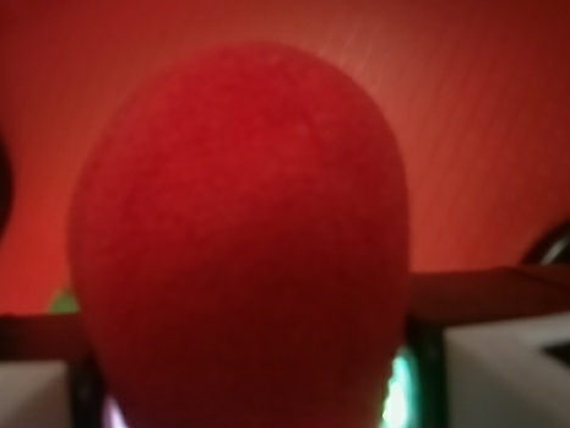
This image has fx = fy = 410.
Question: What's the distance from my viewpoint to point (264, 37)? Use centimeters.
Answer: 16.6

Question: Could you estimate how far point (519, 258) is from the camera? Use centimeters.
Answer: 17.5

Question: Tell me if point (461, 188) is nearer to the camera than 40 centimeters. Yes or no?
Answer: Yes.

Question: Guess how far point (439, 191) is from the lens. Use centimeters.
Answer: 17.4

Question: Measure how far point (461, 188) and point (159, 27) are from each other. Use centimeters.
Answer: 14.6

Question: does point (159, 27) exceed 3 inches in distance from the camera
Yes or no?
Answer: Yes.

